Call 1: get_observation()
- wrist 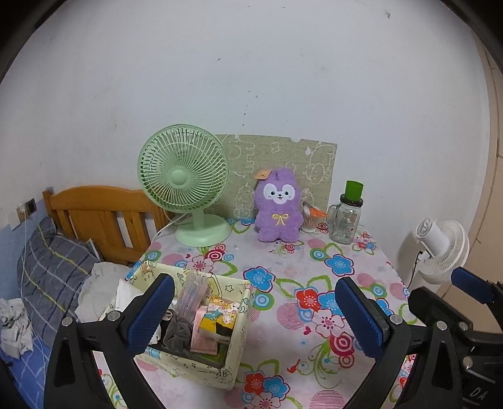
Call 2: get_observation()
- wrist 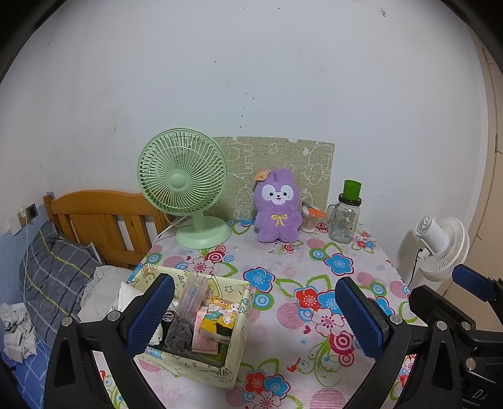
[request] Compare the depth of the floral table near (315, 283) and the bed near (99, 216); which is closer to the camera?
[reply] the floral table
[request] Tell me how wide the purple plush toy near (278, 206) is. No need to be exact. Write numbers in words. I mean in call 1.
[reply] twelve centimetres
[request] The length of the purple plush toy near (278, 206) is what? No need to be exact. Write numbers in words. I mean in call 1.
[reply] twenty centimetres
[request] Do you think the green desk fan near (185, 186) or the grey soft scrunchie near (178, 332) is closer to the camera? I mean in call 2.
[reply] the grey soft scrunchie
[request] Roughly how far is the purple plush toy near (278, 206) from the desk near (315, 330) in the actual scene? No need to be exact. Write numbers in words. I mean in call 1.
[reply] thirty-two centimetres
